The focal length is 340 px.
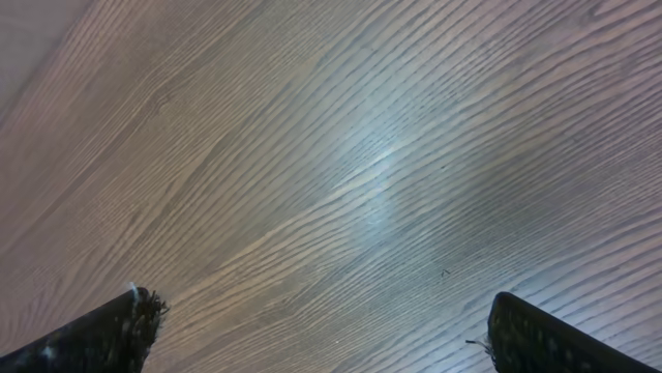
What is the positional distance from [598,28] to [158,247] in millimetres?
509

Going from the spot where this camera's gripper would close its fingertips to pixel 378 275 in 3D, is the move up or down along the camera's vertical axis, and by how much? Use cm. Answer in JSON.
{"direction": "down", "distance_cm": 5.8}

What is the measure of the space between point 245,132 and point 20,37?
0.32 metres

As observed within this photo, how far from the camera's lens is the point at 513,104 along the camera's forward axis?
0.966 feet

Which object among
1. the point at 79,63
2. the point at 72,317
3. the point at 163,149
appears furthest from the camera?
the point at 72,317

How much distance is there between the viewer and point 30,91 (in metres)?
0.47

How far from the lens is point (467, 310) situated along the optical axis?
0.32 m

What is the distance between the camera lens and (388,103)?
32.7 cm

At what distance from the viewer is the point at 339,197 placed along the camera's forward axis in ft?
1.15

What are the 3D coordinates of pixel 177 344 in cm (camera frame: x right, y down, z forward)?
(-19.6, 20.7, 43.4)

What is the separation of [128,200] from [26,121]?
21.1 centimetres

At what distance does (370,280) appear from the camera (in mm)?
348

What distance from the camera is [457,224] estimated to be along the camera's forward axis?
31.7 cm

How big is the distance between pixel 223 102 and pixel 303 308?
249 mm

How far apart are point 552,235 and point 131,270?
49.0cm

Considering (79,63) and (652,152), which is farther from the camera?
(79,63)

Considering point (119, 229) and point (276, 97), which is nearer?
point (276, 97)

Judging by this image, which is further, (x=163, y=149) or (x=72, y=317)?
(x=72, y=317)

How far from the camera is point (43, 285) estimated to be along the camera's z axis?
500 millimetres

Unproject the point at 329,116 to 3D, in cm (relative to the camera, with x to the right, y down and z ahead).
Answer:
(0.1, -7.0, 34.6)

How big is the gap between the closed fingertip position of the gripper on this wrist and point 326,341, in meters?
0.31

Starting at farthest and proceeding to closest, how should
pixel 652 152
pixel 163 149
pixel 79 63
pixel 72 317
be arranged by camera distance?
pixel 72 317, pixel 79 63, pixel 163 149, pixel 652 152

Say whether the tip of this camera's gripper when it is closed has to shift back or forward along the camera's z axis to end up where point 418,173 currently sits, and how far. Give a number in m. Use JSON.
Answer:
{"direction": "forward", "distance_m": 0.229}

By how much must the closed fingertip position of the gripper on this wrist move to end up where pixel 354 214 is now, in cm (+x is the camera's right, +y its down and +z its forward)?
(2.7, -0.4, 25.2)

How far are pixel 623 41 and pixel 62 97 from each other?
24.77 inches

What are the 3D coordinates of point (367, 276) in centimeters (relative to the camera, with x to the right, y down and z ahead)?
(4.1, 9.4, 34.8)

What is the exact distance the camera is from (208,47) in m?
0.38
